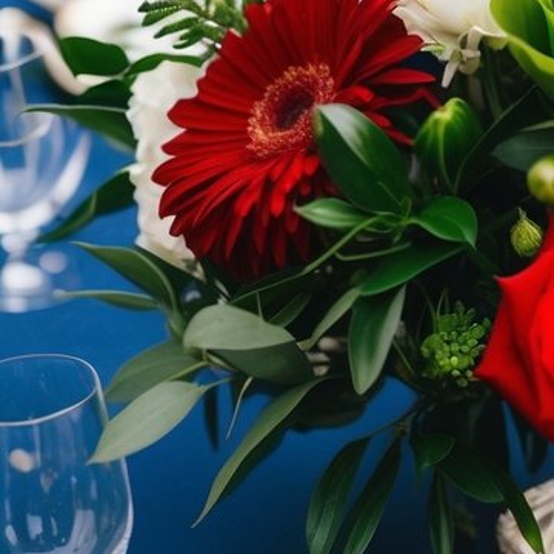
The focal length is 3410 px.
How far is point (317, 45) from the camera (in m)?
1.40
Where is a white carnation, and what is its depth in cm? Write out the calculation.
Position in the image: (153, 153)
Edge pixels: (156, 254), (162, 62)
Apparent span = sqrt((162 - 156)^2 + (254 - 62)^2) = 192 px
Physical span ≈ 8.2 cm
Depth = focal length * physical span / apparent span = 3410 * 8.2 / 192 = 145.6 cm
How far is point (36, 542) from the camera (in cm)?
141.6
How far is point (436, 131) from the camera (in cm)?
136.8
